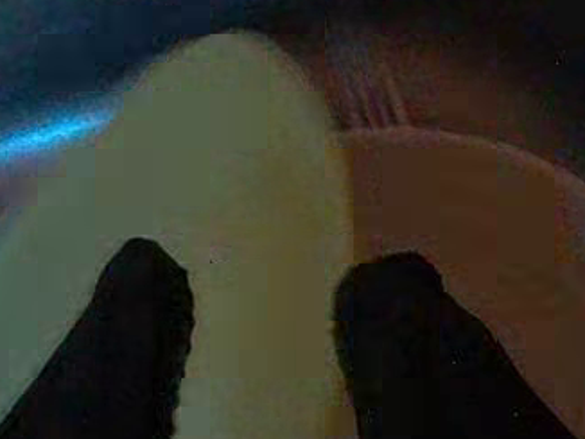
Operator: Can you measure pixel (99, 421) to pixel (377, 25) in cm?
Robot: Looks like 25.2 centimeters.
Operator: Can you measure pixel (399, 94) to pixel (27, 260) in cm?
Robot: Looks like 15.9 centimeters.
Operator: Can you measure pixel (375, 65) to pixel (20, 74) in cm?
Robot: Looks like 14.8 centimeters.
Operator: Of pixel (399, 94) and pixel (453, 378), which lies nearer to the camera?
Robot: Pixel (453, 378) is closest.
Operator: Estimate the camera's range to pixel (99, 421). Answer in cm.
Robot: It's about 6.6 centimeters away.
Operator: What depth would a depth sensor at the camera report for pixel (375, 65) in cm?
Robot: It's roughly 29.9 centimeters from the lens.
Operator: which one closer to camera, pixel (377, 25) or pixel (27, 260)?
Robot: It looks like pixel (27, 260) is nearer.
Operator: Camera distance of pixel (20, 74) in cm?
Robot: The depth is 29.3 centimeters.
